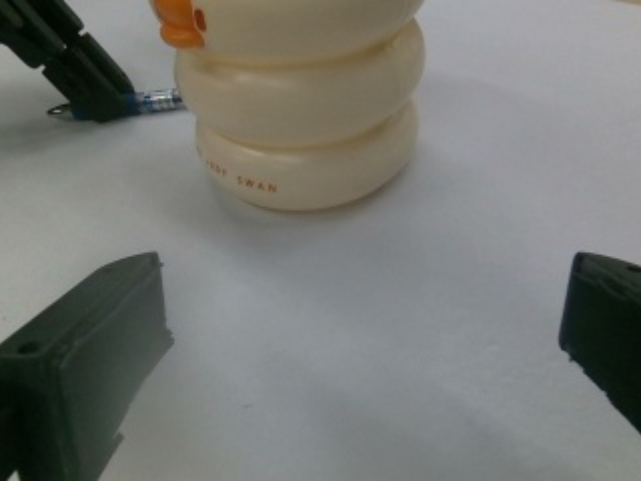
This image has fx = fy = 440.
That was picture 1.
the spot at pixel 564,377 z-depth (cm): 13.0
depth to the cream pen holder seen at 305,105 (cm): 14.6
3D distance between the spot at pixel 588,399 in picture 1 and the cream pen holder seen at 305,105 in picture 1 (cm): 12.5
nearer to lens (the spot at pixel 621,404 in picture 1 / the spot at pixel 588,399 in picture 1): spot at pixel 621,404 in picture 1
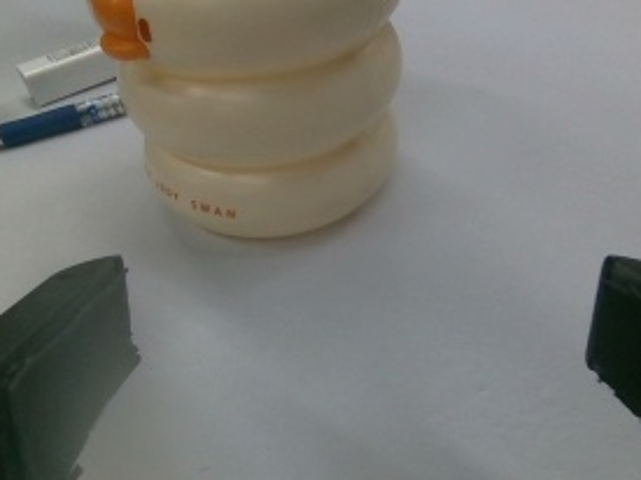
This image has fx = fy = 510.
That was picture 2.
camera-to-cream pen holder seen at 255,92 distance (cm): 14.6
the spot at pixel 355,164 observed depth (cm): 17.8
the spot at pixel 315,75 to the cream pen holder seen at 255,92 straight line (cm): 1.9
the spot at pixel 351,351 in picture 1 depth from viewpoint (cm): 14.1
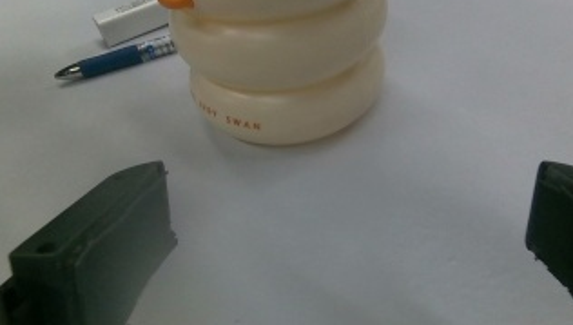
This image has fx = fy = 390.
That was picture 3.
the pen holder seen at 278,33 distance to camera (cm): 14.8
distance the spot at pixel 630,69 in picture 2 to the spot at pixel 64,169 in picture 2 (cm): 29.4
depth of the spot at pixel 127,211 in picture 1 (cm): 19.8
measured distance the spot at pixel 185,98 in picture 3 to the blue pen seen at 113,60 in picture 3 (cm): 6.7
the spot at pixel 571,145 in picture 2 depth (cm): 22.5
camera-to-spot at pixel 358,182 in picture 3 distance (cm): 17.2
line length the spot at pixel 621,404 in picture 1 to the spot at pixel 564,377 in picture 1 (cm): 5.6
